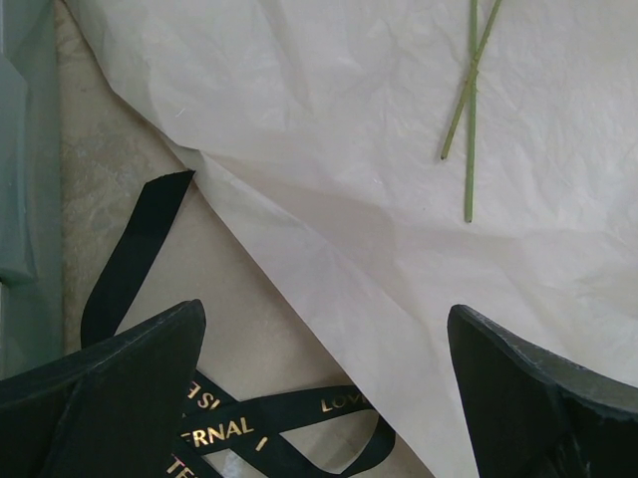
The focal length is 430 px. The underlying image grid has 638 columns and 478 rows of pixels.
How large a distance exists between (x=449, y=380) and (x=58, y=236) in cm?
26.0

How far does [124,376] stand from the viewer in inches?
3.76

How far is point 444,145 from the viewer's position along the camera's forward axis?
1.130 ft

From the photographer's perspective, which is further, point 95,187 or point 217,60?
point 217,60

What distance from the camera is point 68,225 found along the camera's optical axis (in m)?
0.288

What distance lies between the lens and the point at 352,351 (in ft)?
0.829

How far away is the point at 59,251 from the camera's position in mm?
273

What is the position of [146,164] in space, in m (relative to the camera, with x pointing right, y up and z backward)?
(-0.119, 0.051, -0.305)

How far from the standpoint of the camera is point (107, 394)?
8.9 cm

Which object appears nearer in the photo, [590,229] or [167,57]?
[167,57]

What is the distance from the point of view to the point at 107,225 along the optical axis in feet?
0.957

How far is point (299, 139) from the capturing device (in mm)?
326

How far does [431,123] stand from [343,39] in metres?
0.100

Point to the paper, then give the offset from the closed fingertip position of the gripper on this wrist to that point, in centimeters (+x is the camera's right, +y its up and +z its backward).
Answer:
(367, 219), offset (3.4, 4.0, -17.2)

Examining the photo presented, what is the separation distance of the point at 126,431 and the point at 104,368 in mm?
18

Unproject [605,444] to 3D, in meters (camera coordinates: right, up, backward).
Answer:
(0.040, -0.029, -0.057)

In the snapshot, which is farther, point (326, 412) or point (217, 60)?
point (217, 60)

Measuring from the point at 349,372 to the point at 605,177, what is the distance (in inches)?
11.88
